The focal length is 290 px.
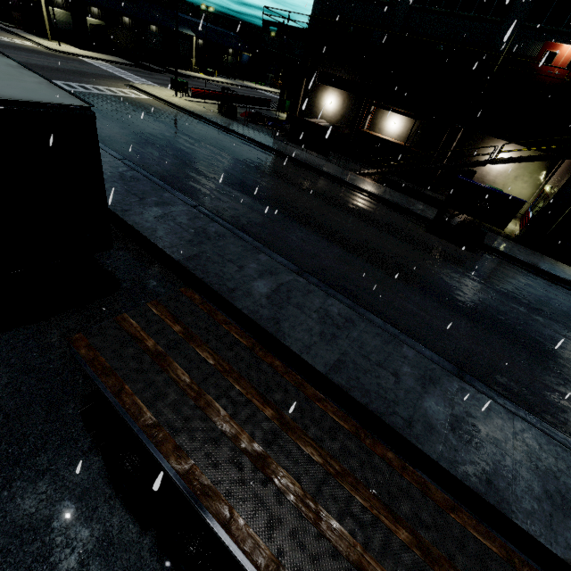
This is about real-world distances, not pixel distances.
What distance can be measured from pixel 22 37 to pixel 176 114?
3415 centimetres

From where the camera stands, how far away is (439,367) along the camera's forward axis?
7105mm

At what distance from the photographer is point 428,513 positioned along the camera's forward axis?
3418 millimetres

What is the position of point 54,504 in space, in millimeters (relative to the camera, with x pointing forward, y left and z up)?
(3893, 3144, -2986)

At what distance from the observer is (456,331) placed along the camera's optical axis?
8930 millimetres

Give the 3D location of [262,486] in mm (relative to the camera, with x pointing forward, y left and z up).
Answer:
(3229, 257, -2275)

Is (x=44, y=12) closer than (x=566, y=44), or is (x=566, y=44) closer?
(x=566, y=44)

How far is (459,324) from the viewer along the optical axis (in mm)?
9289

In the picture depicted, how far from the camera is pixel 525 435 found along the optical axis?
608 centimetres

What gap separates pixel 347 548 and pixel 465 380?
544 cm

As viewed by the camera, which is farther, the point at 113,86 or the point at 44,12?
the point at 44,12

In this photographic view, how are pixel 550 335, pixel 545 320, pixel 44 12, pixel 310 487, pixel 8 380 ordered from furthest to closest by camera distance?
pixel 44 12 > pixel 545 320 > pixel 550 335 > pixel 8 380 > pixel 310 487

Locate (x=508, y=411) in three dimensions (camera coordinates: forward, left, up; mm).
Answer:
(6496, -5065, -2872)

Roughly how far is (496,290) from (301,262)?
28.0 feet

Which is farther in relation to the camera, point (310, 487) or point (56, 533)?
point (56, 533)

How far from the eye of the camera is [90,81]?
25.8 m

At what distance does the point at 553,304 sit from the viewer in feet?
39.8

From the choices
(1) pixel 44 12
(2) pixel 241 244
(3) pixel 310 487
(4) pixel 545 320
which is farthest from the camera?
(1) pixel 44 12

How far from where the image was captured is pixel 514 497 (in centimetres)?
499

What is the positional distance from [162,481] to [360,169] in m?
22.2

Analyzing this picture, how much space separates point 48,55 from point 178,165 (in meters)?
32.9

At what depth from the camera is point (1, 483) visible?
393cm

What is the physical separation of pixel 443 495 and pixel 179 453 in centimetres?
331
